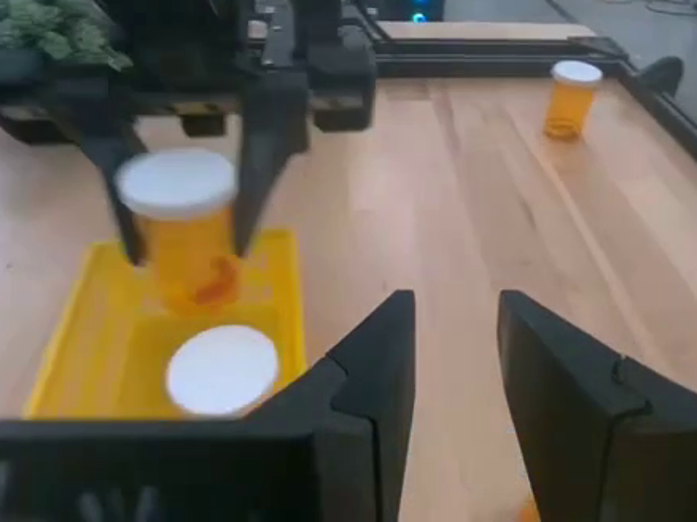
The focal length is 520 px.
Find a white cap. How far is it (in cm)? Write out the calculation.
Location: (225, 365)
Edge pixels: (167, 370), (277, 370)
Span in pixels = 277 - 167 = 110 px
Real span: about 4.5 cm
Distance from the camera = focal length * real span / span in pixels = 520 * 4.5 / 110 = 21.3 cm
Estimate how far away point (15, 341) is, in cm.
29.7
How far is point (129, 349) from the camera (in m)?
0.289
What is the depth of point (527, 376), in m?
0.086
